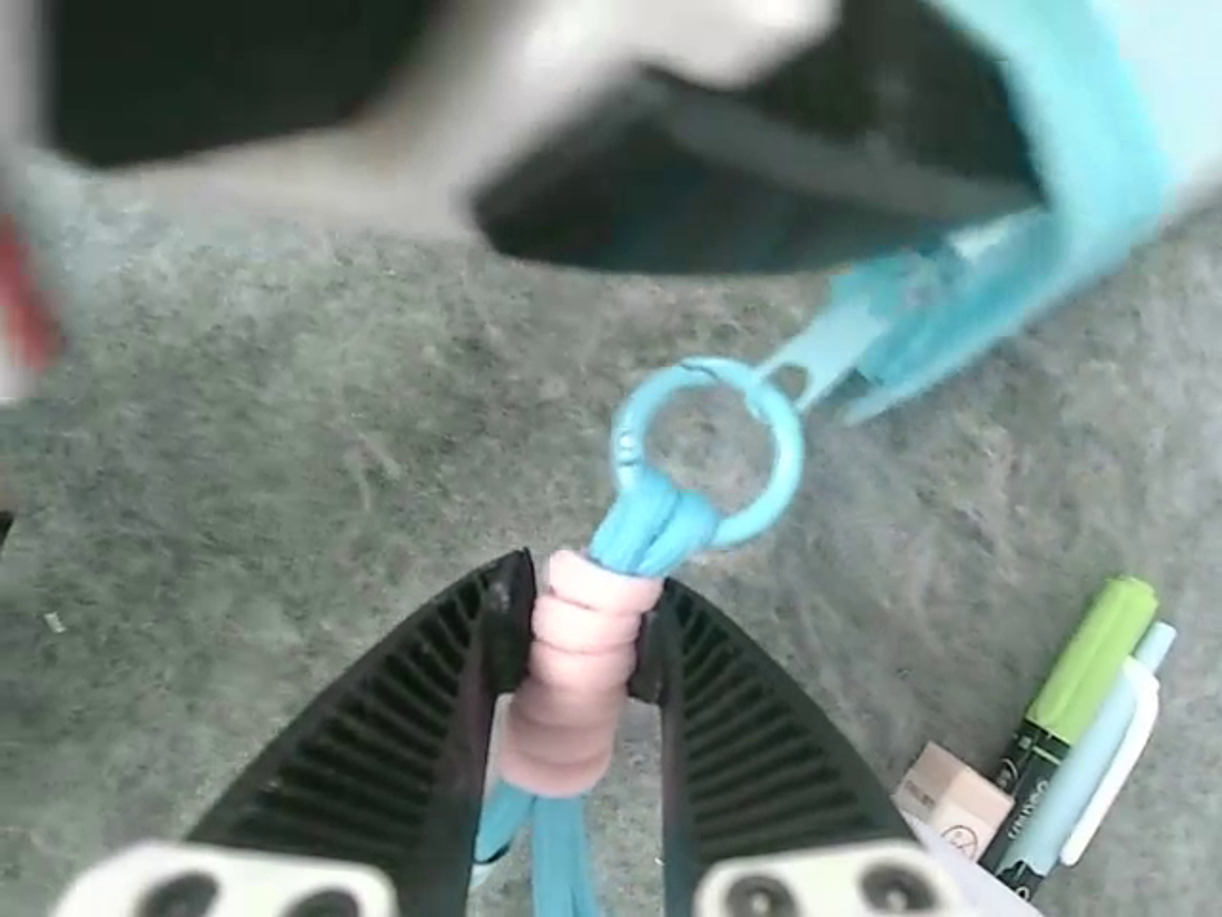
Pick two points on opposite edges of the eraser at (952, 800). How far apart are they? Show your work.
Actual size ≈ 1.5 cm
Opposite edges: (933, 828), (974, 770)
Size in pixels = √((974 - 933)² + (828 - 770)²) = 71 px
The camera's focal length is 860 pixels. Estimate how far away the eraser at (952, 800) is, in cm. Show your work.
Depth = focal length · actual size / size in pixels = 860 · 1.5 / 71 = 18.2 cm
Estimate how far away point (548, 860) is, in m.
0.137
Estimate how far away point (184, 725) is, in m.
0.185
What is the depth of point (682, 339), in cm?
19.0
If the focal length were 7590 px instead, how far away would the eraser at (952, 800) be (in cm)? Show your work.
Depth = focal length · actual size / size in pixels = 7590 · 1.5 / 71 = 160.4 cm
